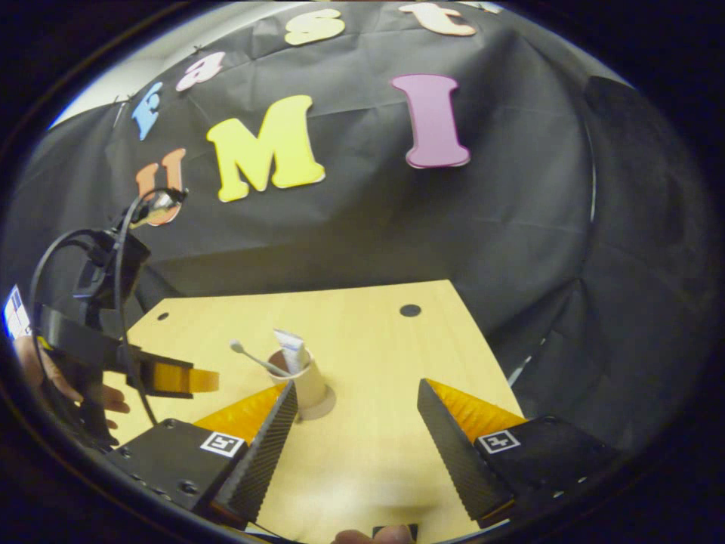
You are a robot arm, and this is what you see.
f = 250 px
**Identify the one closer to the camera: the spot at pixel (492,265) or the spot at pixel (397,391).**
The spot at pixel (397,391).

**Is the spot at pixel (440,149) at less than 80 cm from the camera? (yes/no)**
Yes.

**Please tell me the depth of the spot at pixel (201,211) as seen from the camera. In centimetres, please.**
~62.5 cm.

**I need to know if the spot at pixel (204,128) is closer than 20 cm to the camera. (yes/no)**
No.

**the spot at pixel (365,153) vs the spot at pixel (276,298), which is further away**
The spot at pixel (276,298).

